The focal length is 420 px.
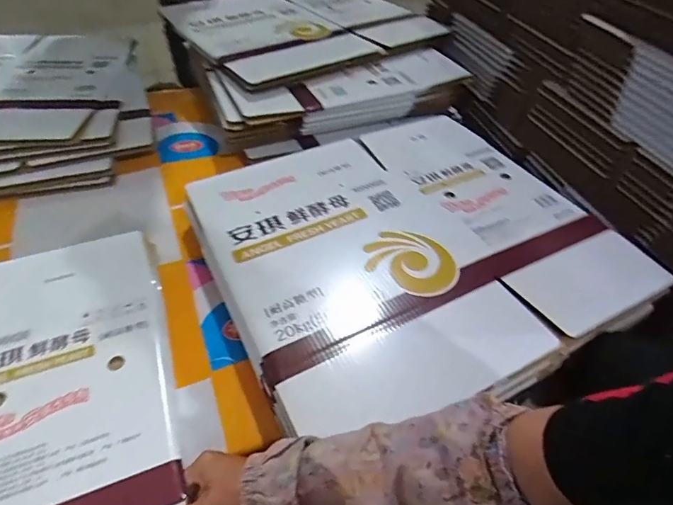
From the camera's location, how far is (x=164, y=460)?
1.468 feet

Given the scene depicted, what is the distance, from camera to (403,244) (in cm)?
65.4

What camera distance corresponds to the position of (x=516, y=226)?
2.266 feet

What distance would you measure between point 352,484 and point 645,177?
0.673 m

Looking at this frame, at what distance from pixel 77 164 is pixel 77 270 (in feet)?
1.058

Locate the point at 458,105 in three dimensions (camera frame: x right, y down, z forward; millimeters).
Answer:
(316, -381, 1079)

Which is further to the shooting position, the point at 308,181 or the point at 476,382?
the point at 308,181

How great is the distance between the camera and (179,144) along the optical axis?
0.979m

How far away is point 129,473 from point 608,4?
0.984 m

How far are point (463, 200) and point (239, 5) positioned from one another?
91.3cm

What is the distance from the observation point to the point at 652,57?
0.630 meters

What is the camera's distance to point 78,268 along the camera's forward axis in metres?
0.625

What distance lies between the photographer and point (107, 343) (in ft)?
1.766

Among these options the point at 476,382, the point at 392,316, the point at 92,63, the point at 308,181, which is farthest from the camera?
the point at 92,63

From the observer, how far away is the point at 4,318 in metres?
0.558

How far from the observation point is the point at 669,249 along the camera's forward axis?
67.2 cm

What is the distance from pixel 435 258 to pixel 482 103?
62.4 centimetres

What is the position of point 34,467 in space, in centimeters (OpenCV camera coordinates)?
(-32.0, 22.7, 43.6)

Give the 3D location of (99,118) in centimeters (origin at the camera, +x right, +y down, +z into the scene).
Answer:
(-50.1, -28.3, 86.3)

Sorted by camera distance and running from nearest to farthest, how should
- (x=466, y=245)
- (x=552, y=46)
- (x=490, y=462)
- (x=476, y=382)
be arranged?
(x=490, y=462)
(x=476, y=382)
(x=466, y=245)
(x=552, y=46)

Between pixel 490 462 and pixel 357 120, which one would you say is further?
pixel 357 120

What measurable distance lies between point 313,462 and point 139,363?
0.276 m

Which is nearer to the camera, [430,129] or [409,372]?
[409,372]
